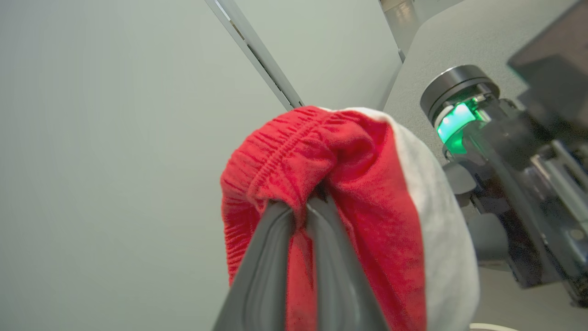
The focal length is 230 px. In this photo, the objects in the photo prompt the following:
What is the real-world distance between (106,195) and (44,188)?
0.292 feet

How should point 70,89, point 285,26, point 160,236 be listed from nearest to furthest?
point 70,89, point 160,236, point 285,26

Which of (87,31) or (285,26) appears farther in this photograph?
(285,26)

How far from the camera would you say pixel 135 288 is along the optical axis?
436 mm

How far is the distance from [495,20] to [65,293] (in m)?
1.28

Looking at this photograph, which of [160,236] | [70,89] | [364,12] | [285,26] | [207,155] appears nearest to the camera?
[70,89]

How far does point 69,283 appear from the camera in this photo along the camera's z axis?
14.50 inches

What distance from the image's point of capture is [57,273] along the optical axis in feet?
1.18

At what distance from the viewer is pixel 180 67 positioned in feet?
1.68

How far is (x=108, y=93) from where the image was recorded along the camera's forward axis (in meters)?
0.42

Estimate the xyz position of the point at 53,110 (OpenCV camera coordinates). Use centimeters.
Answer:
(-41.6, -8.0, 36.5)

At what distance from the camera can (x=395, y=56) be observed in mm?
1174

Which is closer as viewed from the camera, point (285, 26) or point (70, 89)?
point (70, 89)

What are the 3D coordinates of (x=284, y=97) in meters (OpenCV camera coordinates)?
(-0.031, -0.190, 0.717)

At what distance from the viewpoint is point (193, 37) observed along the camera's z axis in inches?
21.02

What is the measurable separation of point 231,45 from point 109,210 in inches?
19.00

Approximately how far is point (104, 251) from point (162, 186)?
155mm

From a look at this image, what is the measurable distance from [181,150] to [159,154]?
47 millimetres

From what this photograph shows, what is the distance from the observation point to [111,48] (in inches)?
16.67

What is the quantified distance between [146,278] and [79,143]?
11.60 inches

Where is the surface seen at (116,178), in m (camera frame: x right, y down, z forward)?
(-0.345, 0.042, 0.425)

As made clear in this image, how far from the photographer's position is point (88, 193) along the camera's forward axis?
15.53 inches

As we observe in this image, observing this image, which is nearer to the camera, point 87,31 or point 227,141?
point 87,31
